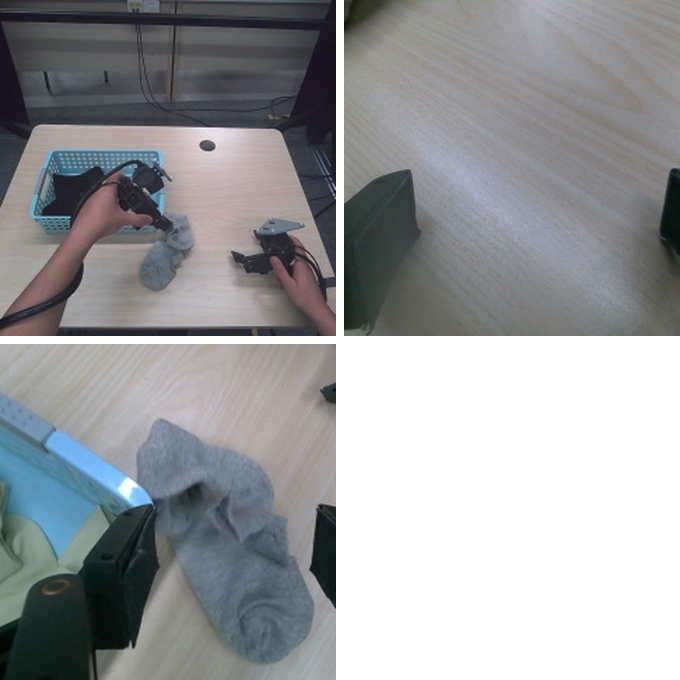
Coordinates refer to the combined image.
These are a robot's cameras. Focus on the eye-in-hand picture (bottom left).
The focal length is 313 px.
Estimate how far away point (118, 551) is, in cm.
7.4
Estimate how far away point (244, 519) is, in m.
0.219
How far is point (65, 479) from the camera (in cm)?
20.2
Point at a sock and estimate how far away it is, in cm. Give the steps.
Position in the image: (227, 544)
Edges: (179, 562), (273, 509)
Size in pixels = √((273 - 179)² + (562 - 509)²) = 108 px
Physical size ≈ 7.6 cm
Depth = focal length × physical size / size in pixels = 313 × 7.6 / 108 = 22.0 cm
